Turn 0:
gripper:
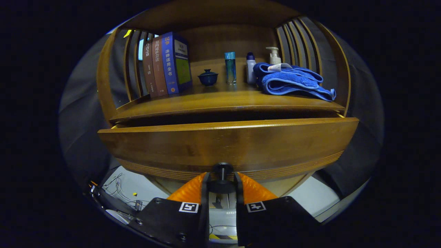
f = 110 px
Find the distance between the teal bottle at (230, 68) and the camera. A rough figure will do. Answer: 34 centimetres
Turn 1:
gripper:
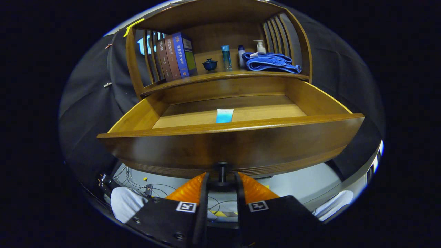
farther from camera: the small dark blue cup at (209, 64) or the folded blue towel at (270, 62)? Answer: the small dark blue cup
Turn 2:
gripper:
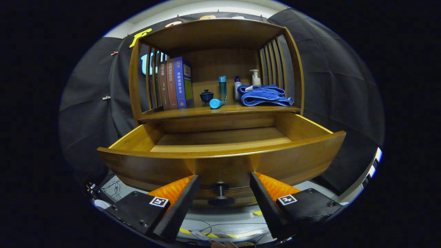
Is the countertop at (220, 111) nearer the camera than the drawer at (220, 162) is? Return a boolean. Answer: false
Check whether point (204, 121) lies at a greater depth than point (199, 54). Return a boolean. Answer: false
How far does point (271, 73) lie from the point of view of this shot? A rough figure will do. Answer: 44 centimetres
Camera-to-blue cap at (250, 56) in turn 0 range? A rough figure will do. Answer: 30 centimetres
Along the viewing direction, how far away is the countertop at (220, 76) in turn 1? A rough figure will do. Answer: 26 centimetres
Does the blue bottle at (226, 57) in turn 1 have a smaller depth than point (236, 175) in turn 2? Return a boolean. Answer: false
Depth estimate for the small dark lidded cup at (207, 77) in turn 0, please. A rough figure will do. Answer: 33 centimetres
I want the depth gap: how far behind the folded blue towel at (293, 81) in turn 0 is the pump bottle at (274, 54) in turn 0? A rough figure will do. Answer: 14 centimetres
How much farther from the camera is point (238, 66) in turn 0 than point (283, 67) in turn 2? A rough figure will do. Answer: 10 centimetres
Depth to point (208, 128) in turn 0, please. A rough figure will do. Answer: 11 centimetres
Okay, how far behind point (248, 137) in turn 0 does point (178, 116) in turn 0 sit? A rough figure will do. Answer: 3 centimetres
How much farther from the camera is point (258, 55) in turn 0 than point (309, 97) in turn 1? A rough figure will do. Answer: 14 centimetres
